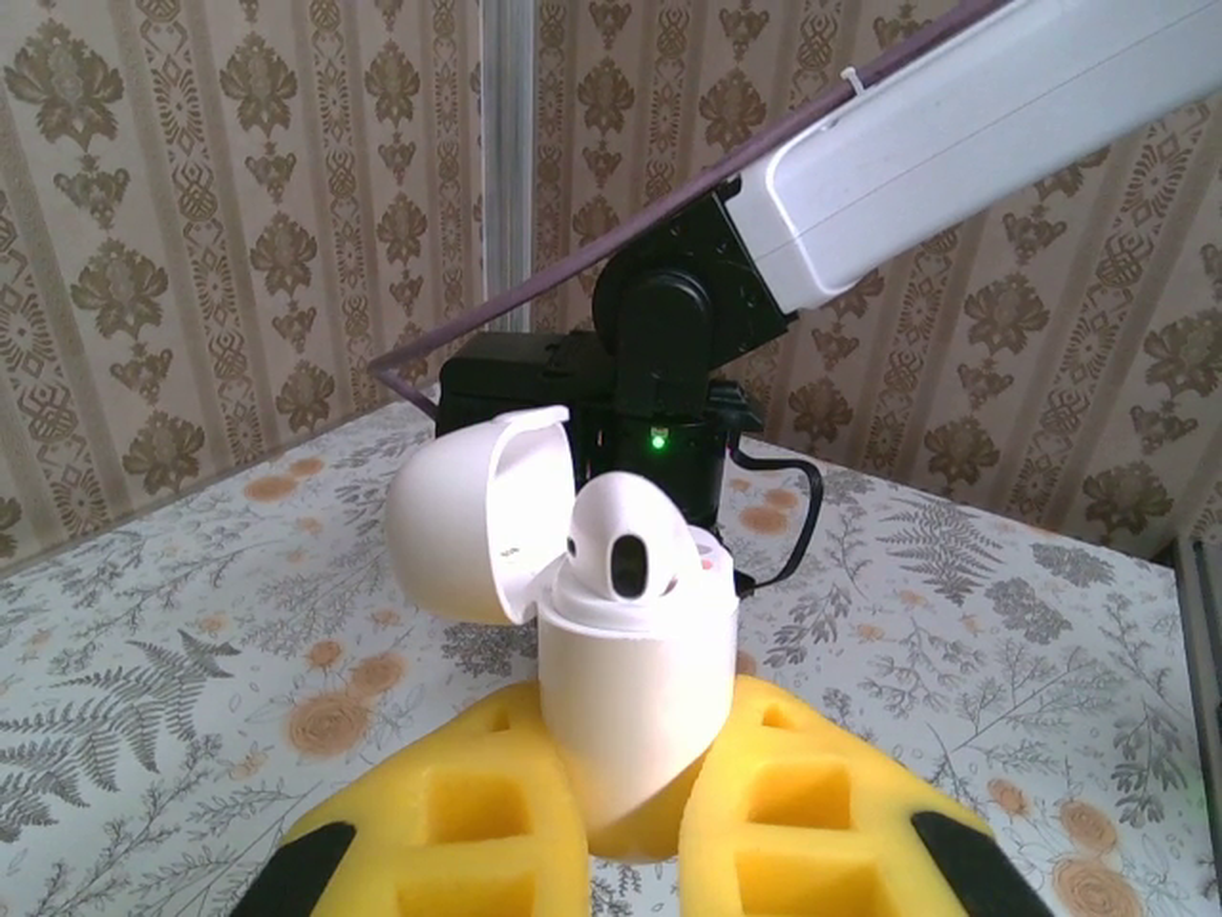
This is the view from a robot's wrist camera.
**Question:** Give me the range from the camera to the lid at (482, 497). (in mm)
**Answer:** 69 millimeters

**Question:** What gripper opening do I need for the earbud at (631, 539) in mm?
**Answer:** 12 millimeters

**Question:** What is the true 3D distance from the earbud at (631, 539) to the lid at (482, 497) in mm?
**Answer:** 15 millimeters

